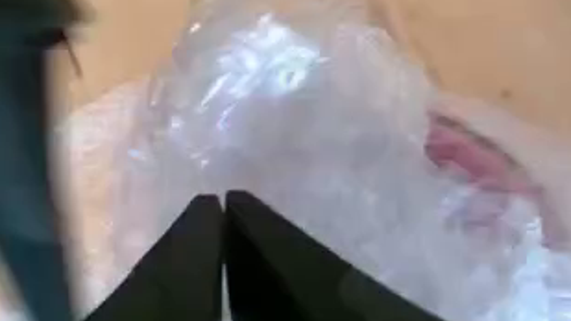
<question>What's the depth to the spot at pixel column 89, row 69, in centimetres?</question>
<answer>About 24.6 centimetres from the camera.</answer>
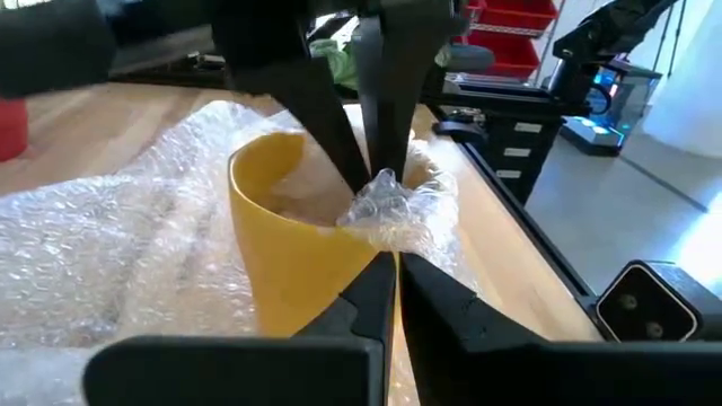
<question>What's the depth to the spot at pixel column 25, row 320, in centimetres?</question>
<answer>About 18.1 centimetres from the camera.</answer>
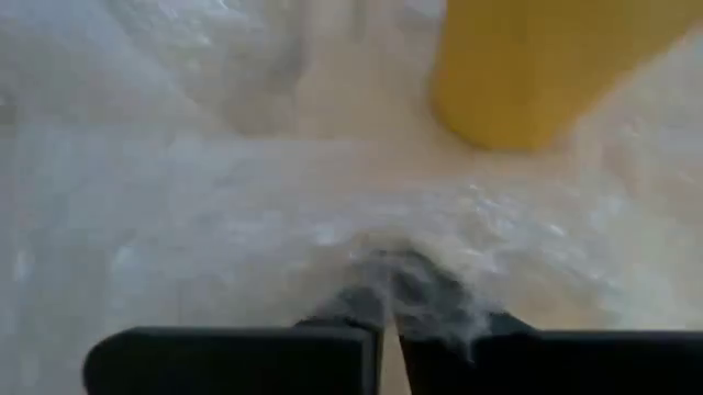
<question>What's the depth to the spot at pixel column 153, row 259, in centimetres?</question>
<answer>About 14.5 centimetres from the camera.</answer>
